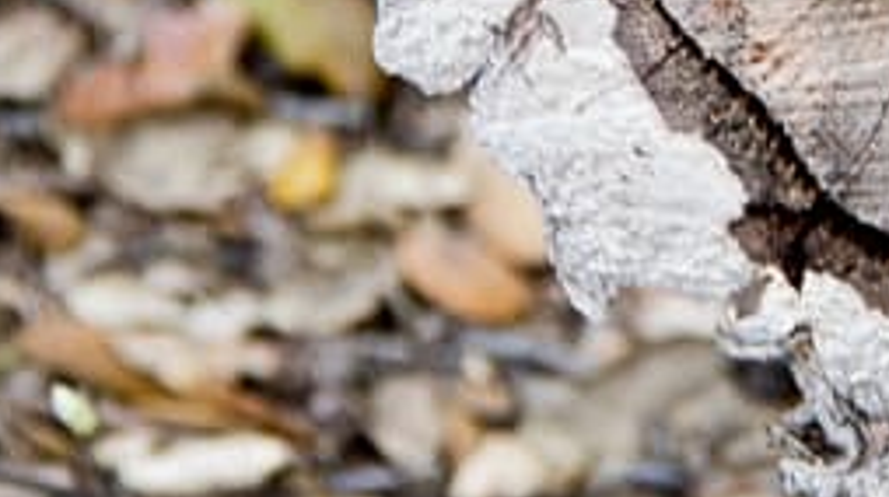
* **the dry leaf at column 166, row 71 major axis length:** 0.046 m
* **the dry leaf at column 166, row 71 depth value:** 0.894 m
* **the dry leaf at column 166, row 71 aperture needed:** 0.021 m
